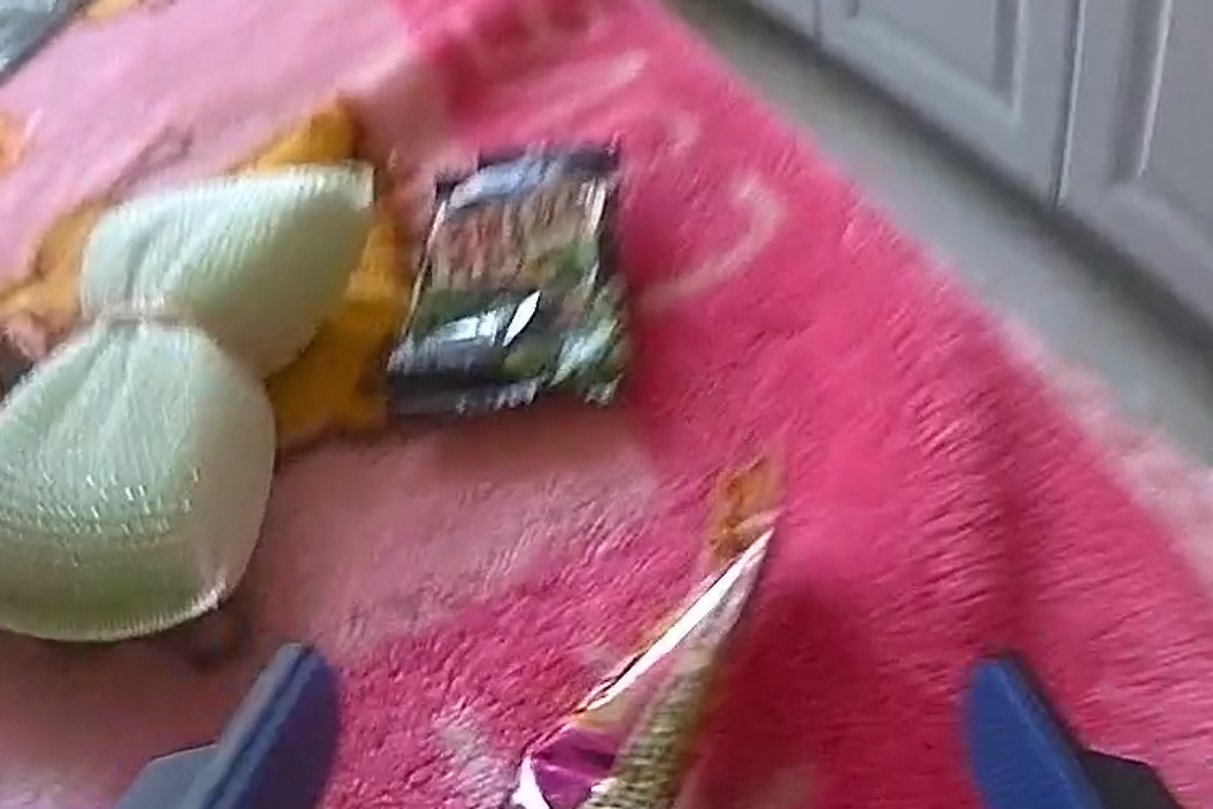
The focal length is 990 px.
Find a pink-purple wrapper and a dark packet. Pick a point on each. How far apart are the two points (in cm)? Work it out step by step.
Pink-purple wrapper: at (640, 763), depth ≈ 13.2 cm
Dark packet: at (519, 303), depth ≈ 21.5 cm
Difference across the image ≈ 7.7 cm
Depth difference = 21.5 - 13.2 = 8.3 cm
Straight-line distance = sqrt(difference across the image^2 + depth difference^2) = sqrt(7.7^2 + 8.3^2) = 11.3 cm
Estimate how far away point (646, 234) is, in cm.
23.7
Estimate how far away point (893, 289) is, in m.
0.20
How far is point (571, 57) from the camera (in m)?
0.30
